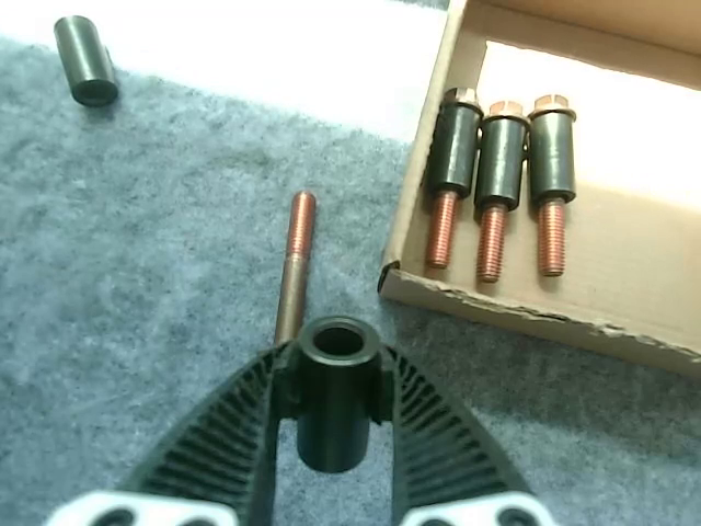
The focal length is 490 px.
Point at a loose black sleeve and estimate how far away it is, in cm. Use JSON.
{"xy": [84, 73], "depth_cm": 19.9}
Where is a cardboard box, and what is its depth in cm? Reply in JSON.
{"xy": [492, 306], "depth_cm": 15.3}
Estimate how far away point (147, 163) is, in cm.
20.7
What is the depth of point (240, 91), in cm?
21.9
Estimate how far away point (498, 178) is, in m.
0.20
